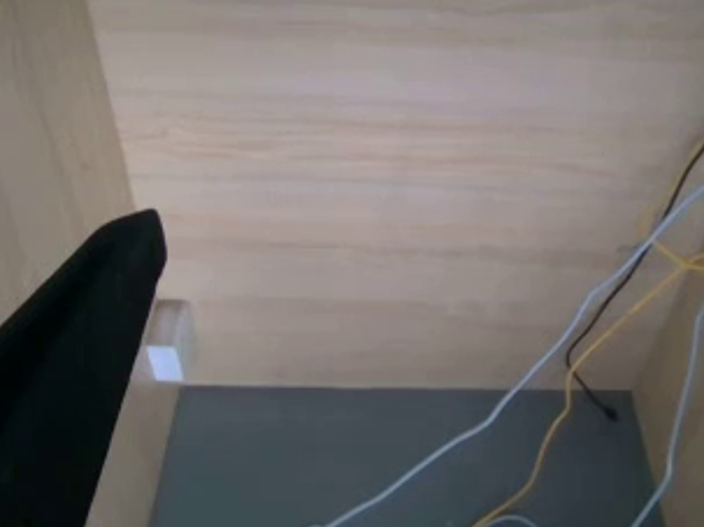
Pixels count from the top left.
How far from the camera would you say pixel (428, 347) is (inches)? I'd estimate 45.7 inches.
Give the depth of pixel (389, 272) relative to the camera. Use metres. That's 1.044 metres.
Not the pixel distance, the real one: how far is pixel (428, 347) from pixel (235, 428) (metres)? My estimate is 0.314 metres.
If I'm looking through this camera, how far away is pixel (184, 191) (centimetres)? Around 94.2 centimetres.
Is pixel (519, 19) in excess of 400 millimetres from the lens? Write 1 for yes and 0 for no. 1
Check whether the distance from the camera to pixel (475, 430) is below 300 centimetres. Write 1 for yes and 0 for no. 1
